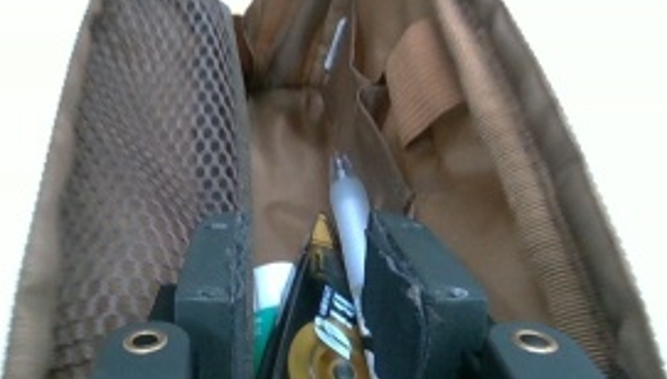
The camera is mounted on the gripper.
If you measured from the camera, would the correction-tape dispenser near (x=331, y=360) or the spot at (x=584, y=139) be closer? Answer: The correction-tape dispenser near (x=331, y=360)
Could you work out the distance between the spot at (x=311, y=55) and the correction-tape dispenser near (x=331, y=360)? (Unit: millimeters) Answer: 119 mm
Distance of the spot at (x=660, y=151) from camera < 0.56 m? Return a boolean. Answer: True
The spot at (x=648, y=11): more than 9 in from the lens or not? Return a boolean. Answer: True
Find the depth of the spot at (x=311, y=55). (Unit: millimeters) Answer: 203 mm
